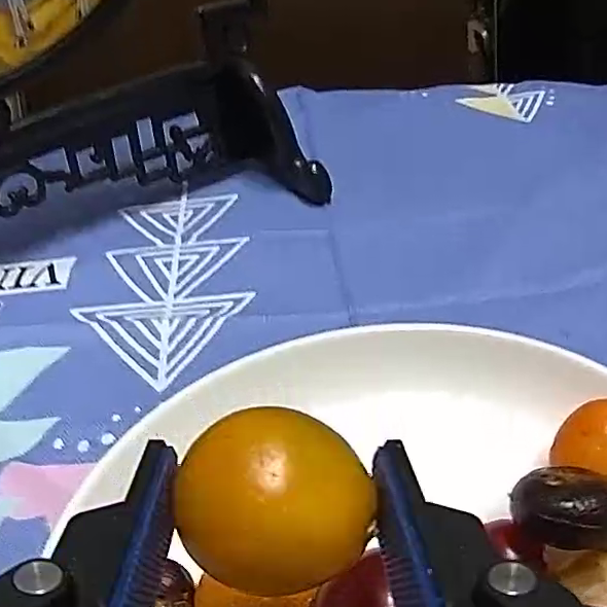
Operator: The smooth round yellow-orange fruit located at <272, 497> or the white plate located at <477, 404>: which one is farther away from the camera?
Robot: The white plate.
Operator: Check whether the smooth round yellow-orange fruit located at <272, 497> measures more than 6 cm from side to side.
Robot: No.
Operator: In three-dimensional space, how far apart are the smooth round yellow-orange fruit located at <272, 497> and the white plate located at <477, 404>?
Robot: 177 mm.
